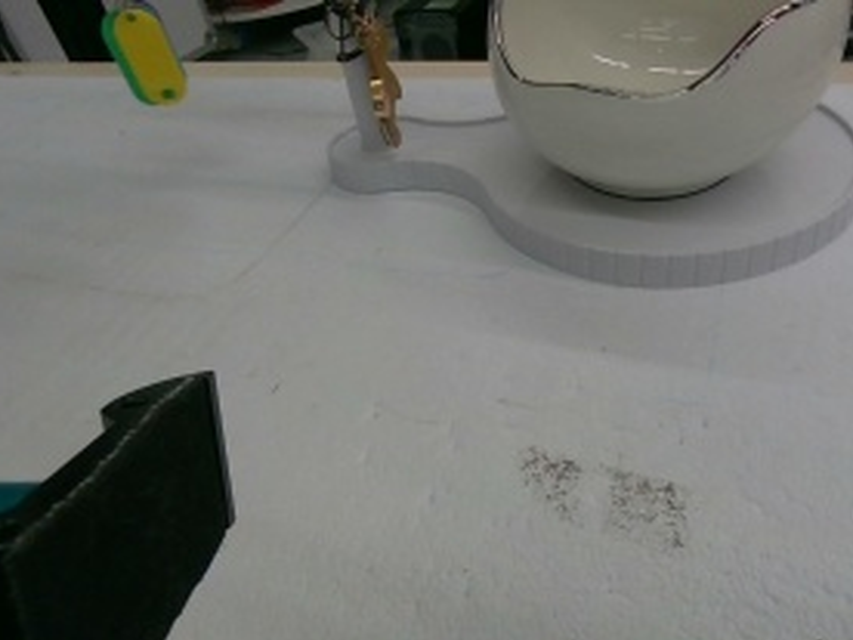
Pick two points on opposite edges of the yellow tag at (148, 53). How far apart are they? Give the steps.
Actual span ~ 2.5 cm
Edge pixels: (121, 67), (168, 44)
Apparent span = sqrt((168 - 121)**2 + (67 - 44)**2) = 52 px
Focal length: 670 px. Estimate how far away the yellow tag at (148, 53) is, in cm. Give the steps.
Distance = focal length * actual span / apparent span = 670 * 2.5 / 52 = 32.2 cm
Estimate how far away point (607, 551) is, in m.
0.182
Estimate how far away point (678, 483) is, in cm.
19.5
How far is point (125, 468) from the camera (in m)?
0.071
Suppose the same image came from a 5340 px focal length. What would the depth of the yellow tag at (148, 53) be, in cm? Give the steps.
Distance = focal length * actual span / apparent span = 5340 * 2.5 / 52 = 256.7 cm
